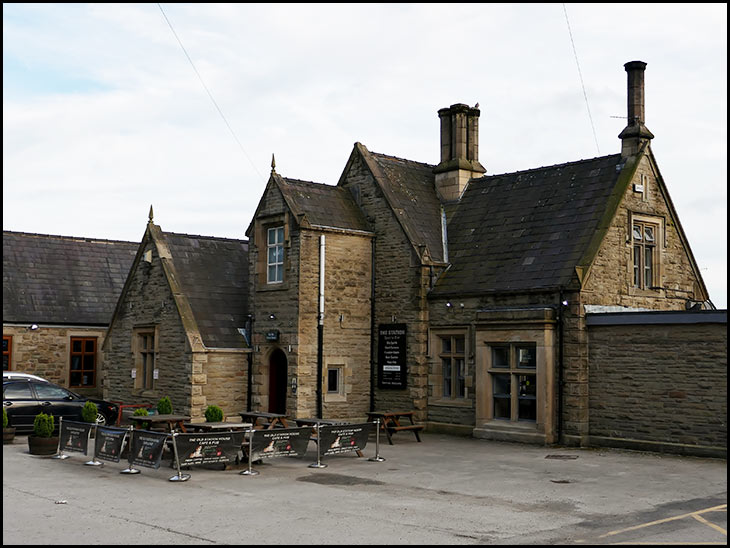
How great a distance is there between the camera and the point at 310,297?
80.1 ft

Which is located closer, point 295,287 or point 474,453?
point 474,453

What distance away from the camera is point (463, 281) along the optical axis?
2389 centimetres

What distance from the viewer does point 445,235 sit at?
26.3 metres

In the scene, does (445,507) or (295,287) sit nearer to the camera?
(445,507)

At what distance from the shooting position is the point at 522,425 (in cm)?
2147

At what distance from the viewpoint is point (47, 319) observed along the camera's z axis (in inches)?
1197

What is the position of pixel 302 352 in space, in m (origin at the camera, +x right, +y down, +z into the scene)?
(-1.78, 2.23, 24.14)

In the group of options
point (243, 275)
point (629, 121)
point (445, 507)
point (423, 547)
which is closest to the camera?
point (423, 547)

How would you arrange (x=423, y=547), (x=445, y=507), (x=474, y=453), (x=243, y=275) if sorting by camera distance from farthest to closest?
(x=243, y=275) → (x=474, y=453) → (x=445, y=507) → (x=423, y=547)

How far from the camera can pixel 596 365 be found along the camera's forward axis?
2072 cm

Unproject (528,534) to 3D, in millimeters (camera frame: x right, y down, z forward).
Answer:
(2069, 3296, 10742)

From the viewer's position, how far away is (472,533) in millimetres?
10750

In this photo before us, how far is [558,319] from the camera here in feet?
69.2

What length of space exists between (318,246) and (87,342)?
38.6ft

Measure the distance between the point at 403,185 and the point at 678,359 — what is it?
10.9 meters

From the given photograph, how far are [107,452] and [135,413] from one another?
3575 millimetres

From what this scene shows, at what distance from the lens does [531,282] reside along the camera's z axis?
22.0 metres

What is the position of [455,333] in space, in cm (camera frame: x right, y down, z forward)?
(252, 166, 2369)

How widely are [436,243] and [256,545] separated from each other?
16896mm

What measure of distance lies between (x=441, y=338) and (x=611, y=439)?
5868mm

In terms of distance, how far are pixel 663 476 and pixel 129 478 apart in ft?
32.5

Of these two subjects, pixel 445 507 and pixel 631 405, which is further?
pixel 631 405
